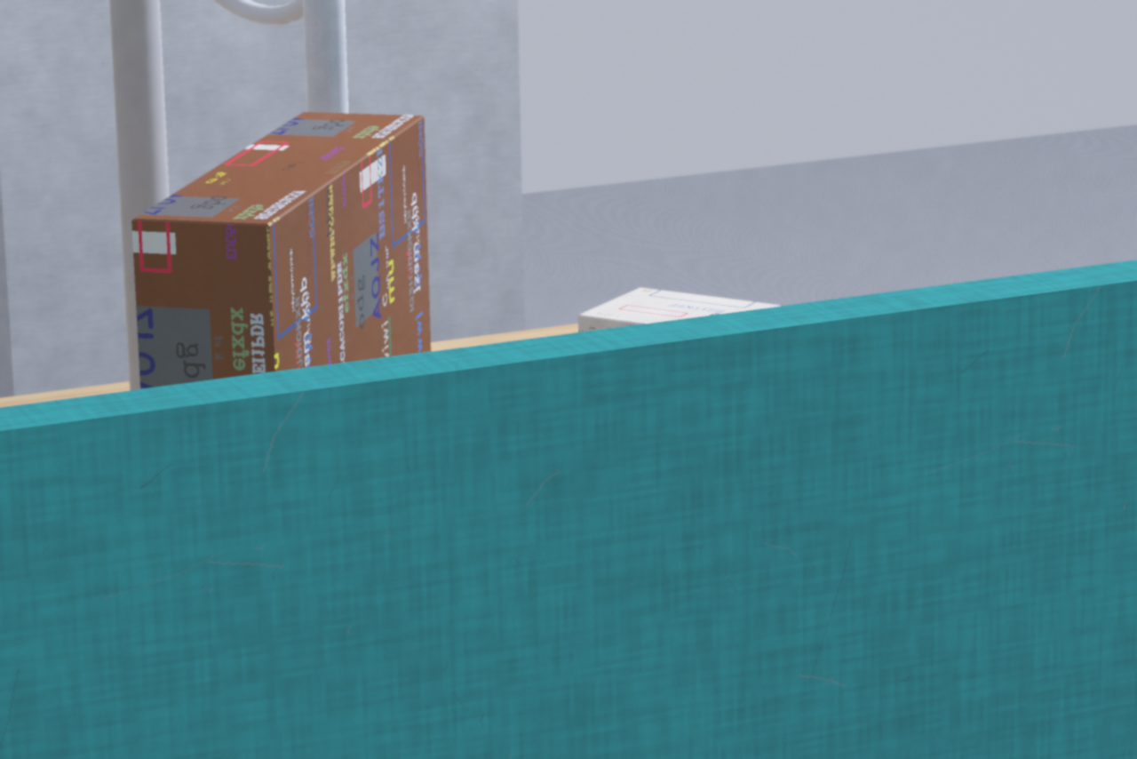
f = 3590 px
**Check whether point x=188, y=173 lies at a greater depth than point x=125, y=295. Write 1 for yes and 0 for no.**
1

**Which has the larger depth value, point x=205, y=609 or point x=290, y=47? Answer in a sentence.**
It would be point x=290, y=47.

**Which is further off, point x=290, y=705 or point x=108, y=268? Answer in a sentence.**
Point x=108, y=268 is the farther one.

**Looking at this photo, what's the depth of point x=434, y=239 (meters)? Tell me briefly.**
Estimated at 4.06m.

